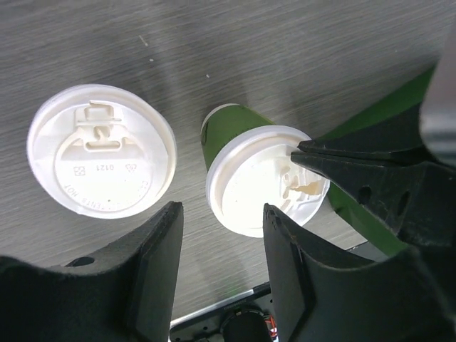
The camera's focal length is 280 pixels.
Relative to my gripper, is the lid near x=102, y=147 on the left or the right? Format: JSON
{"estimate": "left"}
